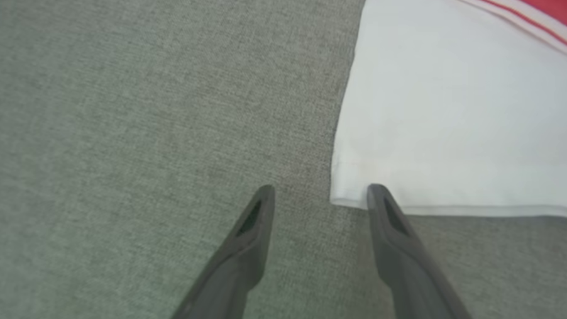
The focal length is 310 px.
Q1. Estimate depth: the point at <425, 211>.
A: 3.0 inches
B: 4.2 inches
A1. B: 4.2 inches

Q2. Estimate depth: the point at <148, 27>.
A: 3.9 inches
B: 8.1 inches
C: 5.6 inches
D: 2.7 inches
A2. C: 5.6 inches

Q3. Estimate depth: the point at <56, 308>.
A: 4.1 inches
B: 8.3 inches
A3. A: 4.1 inches

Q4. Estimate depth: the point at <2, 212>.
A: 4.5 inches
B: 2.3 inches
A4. A: 4.5 inches

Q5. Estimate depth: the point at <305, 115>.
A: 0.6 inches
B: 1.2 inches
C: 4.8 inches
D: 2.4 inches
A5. C: 4.8 inches

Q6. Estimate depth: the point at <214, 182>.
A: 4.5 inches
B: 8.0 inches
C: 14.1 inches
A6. A: 4.5 inches

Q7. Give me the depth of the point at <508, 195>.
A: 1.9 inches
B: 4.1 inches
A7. B: 4.1 inches

